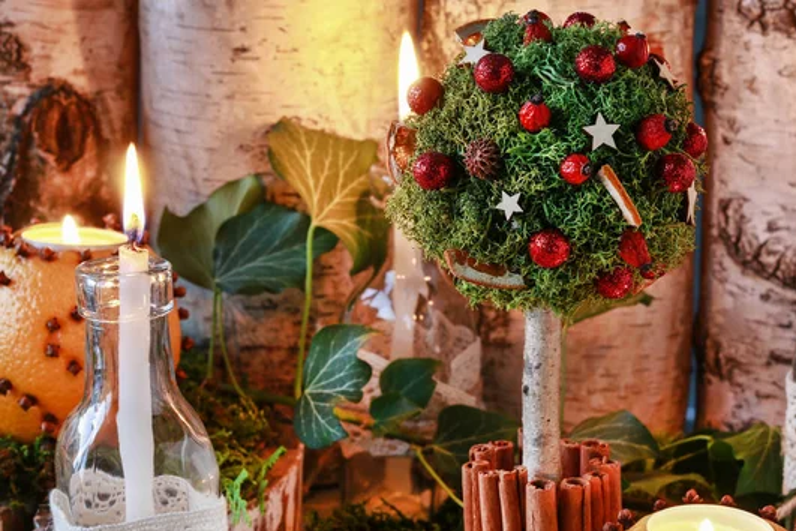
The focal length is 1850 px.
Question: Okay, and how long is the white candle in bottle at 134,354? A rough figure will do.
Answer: Around 117 mm

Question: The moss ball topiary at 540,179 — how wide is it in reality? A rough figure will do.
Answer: Around 94 mm

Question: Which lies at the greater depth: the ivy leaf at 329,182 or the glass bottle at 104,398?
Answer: The ivy leaf

